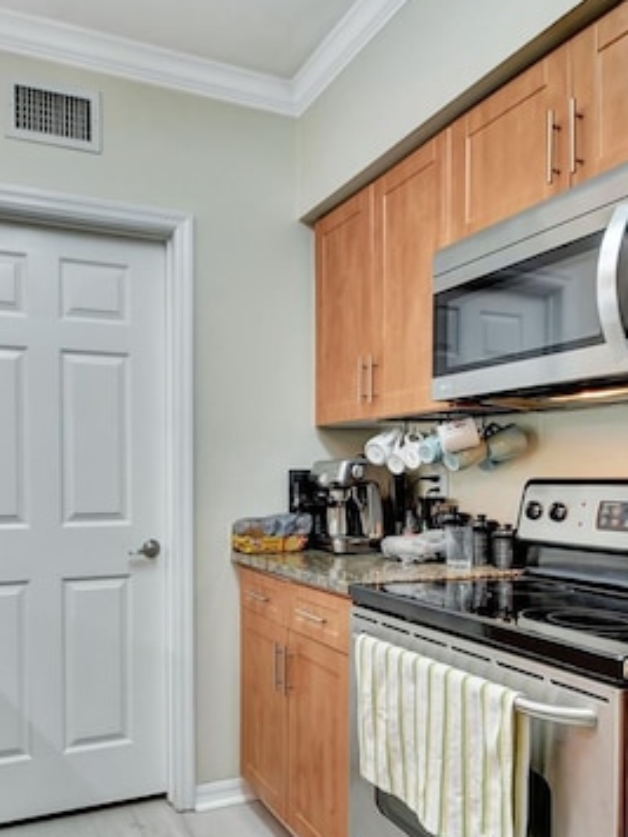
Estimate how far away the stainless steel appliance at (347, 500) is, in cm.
256.1
